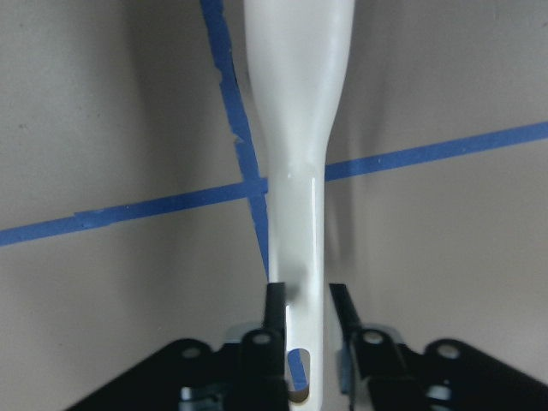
(1) depth check: the surface at (218, 319) vs the surface at (159, 47), which is farther
Solution: The surface at (218, 319).
(2) What's the camera depth reading for the surface at (172, 329), in cm? A rough figure will do.
Solution: 27 cm.
(3) Tell me which of the surface at (169, 165) and the surface at (141, 336) is more distant from the lens.
Solution: The surface at (141, 336).
(4) Need depth of the surface at (371, 184) from the camera. [cm] A rough figure will do.
Solution: 23 cm.
